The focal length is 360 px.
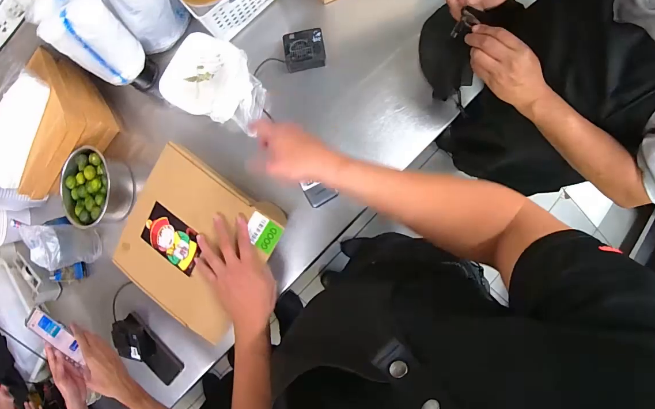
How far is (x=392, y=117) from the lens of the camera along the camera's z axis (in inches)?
25.73

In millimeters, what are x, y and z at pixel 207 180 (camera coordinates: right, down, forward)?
(-213, -37, 599)

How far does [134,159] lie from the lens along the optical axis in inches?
32.10

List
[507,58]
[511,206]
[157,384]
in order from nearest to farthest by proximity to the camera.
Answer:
1. [511,206]
2. [507,58]
3. [157,384]

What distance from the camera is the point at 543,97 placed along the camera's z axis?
1.382 ft

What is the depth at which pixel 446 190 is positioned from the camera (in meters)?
0.383

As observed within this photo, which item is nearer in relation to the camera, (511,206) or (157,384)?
(511,206)

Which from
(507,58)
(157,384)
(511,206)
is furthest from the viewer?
(157,384)

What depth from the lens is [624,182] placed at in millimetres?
395

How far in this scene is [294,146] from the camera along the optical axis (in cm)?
45.4

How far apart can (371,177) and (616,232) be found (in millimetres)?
1787

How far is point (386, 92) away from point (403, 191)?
33.4cm

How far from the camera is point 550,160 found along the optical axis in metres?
0.699

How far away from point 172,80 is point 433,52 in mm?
522

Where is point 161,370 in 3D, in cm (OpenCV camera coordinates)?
(-38.8, 36.8, 66.7)

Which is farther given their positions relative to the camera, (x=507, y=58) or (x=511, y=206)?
(x=507, y=58)

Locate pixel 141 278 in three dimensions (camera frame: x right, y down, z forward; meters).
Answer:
(-0.357, 0.143, 0.594)

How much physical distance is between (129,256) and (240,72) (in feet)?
1.325

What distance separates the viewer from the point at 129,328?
648 mm

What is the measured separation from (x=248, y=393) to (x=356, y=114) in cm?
53.4

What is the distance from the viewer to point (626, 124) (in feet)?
1.251

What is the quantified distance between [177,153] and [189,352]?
40.2 cm
